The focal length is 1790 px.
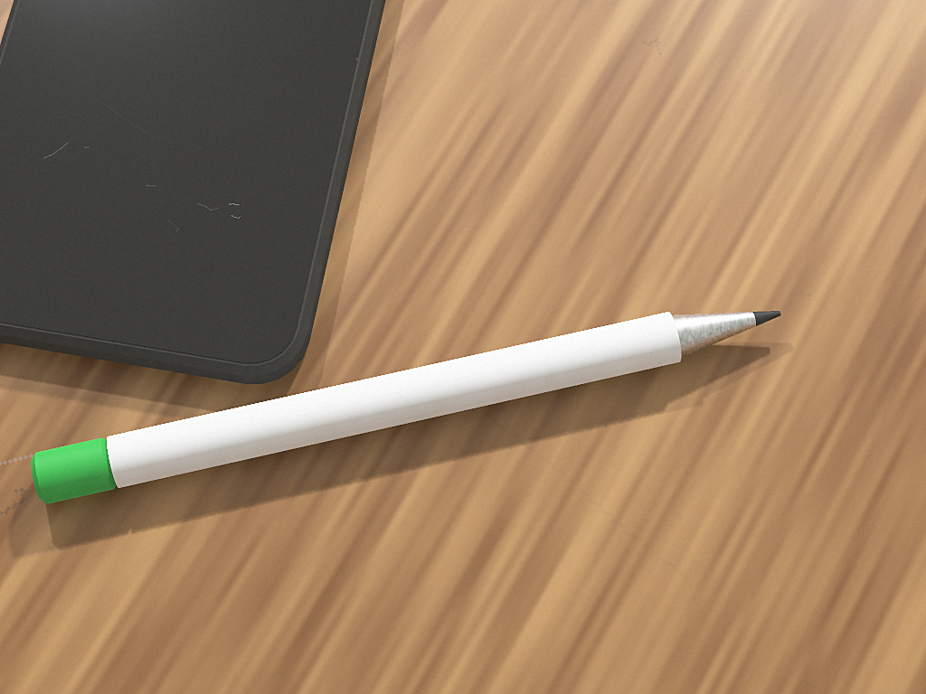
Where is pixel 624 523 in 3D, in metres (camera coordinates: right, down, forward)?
(0.031, 0.034, 0.343)

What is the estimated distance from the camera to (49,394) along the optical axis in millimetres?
352

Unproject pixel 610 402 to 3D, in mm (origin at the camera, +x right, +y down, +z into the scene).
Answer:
(29, 11, 351)

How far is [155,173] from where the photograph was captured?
36.0cm

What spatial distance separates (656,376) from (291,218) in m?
0.08

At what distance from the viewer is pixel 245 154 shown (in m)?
0.36

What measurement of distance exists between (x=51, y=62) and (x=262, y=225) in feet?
0.19

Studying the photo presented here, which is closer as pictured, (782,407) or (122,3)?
(782,407)

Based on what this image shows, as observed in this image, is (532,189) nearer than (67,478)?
No

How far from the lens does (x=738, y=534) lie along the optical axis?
1.121 feet

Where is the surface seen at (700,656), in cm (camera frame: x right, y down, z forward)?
(4.4, 5.8, 33.3)

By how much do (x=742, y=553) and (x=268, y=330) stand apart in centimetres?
10.1

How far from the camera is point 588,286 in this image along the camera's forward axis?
360 millimetres

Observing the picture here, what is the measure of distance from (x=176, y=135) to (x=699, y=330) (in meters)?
0.11

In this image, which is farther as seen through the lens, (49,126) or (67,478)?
(49,126)

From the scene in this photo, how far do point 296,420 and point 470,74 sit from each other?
0.09 meters

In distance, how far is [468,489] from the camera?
0.34 m

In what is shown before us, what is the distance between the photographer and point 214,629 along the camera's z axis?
0.34m

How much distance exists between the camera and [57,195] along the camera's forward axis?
0.36 meters

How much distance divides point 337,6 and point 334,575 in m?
0.12

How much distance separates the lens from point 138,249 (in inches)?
13.94
